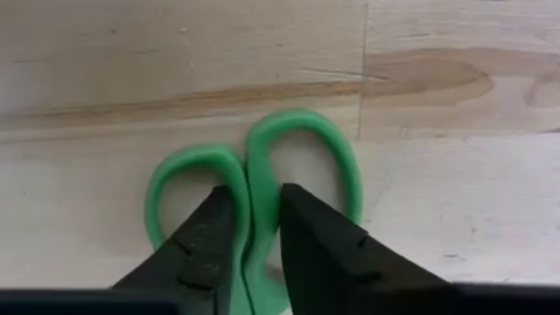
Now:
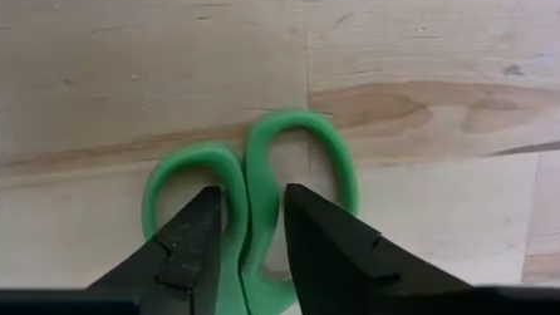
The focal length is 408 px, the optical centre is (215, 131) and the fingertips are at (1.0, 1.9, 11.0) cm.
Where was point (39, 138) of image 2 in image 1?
[80, 90]
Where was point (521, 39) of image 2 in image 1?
out of view
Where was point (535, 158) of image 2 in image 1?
out of view
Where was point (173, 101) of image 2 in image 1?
[222, 57]
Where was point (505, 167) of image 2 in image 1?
out of view
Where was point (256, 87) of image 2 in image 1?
[309, 47]
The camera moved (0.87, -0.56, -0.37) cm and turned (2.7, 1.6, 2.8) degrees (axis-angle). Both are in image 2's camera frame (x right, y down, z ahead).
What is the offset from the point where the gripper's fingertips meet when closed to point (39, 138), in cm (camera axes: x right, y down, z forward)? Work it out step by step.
Same point in image 1: (80, 90)
Lens distortion: small
Corrected for the turn = (80, 90) rotated by (-2.7, -1.6, -2.8) degrees = (66, 116)
Shift in x = 66 - 39 = 27 px
Pixels from centre = 66 - 215 = -149 px
Depth = (focal length * move right - pixels from centre * move ahead) / shift = (408 * 0.87 - (-149) * (-0.37)) / 27 = (354.96 - 55.13) / 27 = 299.83 / 27 = 11.1 cm
Right of the camera = (x - centre x) * depth / focal length = (39 - 215) * 11.1 / 408 = -4.8 cm
Down from the camera = (y - centre y) * depth / focal length = (138 - 131) * 11.1 / 408 = 0.2 cm
From the fingertips = (right, down, depth) - fingertips = (-4.8, 0.2, 11.1) - (1.0, 1.9, 11.0) = (-5.8, -1.7, 0.1) cm
Between the fingers? no
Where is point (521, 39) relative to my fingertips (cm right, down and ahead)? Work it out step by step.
Same point in image 1: out of view, so can't triangulate
Depth ≈ 10.1 cm
Right of the camera = (x - centre x) * depth / focal length = (521 - 215) * 10.1 / 408 = 7.6 cm
Down from the camera = (y - centre y) * depth / focal length = (39 - 131) * 10.1 / 408 = -2.3 cm
From the fingertips = (right, down, depth) - fingertips = (7.6, -2.3, 10.1) - (1.0, 1.9, 11.0) = (6.6, -4.2, -0.9) cm
Between the fingers? no
